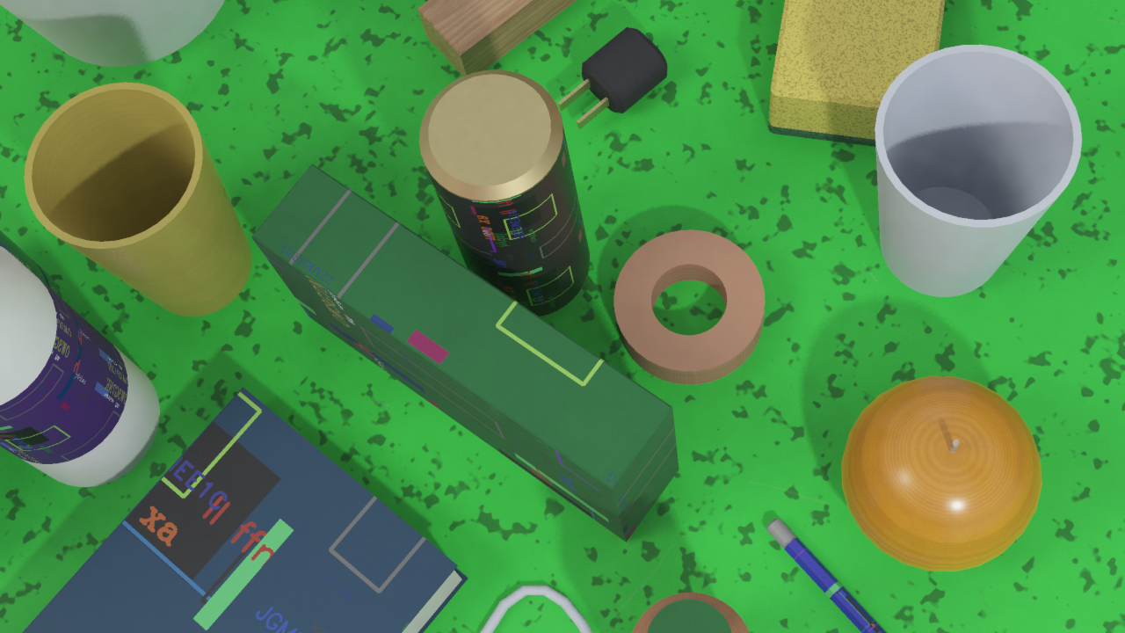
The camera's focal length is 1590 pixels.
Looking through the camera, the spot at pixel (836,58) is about 0.678 m away.
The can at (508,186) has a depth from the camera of 0.570 m.
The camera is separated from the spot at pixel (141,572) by 0.642 m.
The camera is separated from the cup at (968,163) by 0.671 m.
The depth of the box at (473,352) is 0.591 m.
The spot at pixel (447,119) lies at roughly 0.580 m from the camera.
